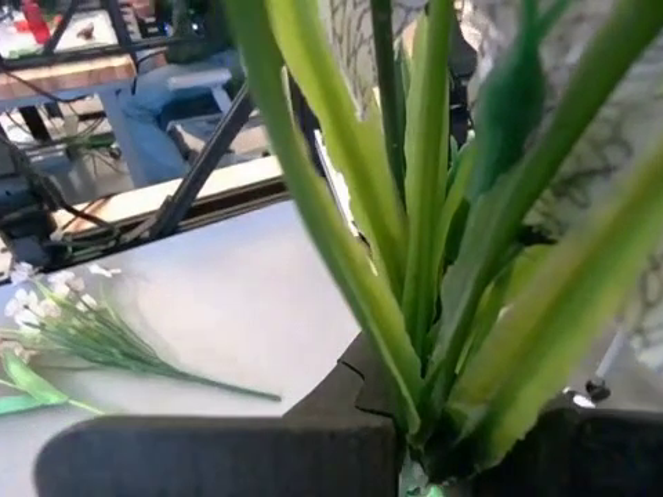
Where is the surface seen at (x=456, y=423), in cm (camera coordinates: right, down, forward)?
(1.9, 2.7, 6.7)

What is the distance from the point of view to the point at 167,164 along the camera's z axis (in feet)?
6.086

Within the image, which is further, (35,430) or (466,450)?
(35,430)

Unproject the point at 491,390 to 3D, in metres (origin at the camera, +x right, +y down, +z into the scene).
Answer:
(0.023, 0.021, 0.063)

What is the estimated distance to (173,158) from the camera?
1.849m

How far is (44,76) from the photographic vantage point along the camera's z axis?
1358mm

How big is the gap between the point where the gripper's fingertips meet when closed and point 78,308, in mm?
501

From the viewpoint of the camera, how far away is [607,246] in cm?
5.8

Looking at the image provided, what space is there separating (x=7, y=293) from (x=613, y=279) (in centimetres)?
62.3

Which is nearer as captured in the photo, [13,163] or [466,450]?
[466,450]

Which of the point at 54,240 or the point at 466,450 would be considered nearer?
the point at 466,450

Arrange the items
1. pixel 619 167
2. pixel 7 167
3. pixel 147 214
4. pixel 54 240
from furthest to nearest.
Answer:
pixel 147 214 → pixel 54 240 → pixel 7 167 → pixel 619 167

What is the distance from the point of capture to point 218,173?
73.4cm

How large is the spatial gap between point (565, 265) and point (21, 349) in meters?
0.547

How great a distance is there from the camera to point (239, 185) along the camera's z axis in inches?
27.29

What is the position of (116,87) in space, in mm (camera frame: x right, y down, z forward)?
(-666, -503, 1459)

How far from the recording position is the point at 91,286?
541 millimetres

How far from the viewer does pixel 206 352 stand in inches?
17.92

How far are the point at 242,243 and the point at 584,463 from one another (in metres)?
0.571

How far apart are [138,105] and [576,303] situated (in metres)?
1.825

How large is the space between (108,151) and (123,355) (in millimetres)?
2462

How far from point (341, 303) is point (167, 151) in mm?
1546

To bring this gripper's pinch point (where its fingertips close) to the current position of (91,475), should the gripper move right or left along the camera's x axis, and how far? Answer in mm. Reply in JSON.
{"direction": "left", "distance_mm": 39}

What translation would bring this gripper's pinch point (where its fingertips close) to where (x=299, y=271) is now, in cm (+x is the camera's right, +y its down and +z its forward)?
(-5.8, 0.7, 43.3)

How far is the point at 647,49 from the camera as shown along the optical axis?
54 mm

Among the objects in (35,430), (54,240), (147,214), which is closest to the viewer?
(35,430)

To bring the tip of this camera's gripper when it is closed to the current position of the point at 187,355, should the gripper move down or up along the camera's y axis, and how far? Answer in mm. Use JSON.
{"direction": "down", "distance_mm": 86}
